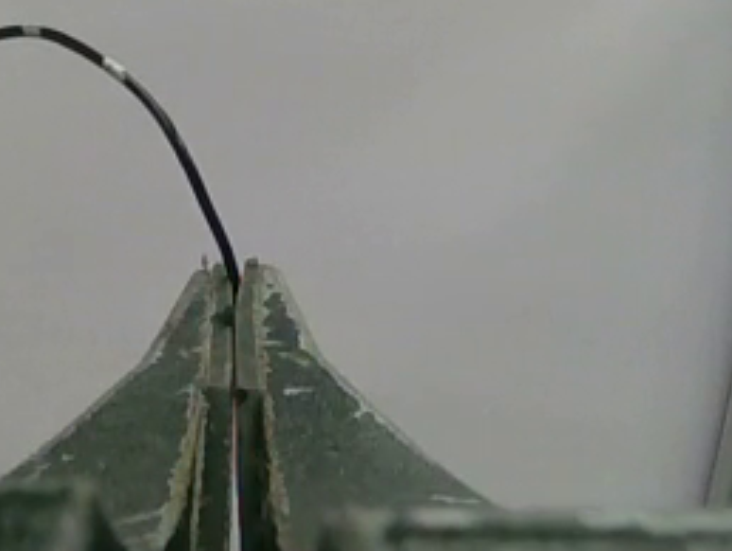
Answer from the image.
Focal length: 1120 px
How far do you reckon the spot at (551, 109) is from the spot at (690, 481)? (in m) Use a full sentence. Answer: Taking depth into account, the spot at (551, 109) and the spot at (690, 481) are 0.314 m apart.
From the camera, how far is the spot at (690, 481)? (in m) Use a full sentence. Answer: Looking through the camera, the spot at (690, 481) is about 0.925 m away.
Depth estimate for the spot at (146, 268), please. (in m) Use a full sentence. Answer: Measured from the camera, the spot at (146, 268) is 0.921 m away.
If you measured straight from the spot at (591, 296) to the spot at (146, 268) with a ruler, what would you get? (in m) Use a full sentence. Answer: Between the spot at (591, 296) and the spot at (146, 268), the distance is 0.359 m.
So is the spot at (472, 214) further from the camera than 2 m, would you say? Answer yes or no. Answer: No.
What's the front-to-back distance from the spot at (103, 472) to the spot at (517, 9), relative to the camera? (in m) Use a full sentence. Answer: Relative to the spot at (103, 472), the spot at (517, 9) is further back by 0.761 m.
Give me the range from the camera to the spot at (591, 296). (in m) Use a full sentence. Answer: Along the camera's viewing axis, the spot at (591, 296) is 0.894 m out.
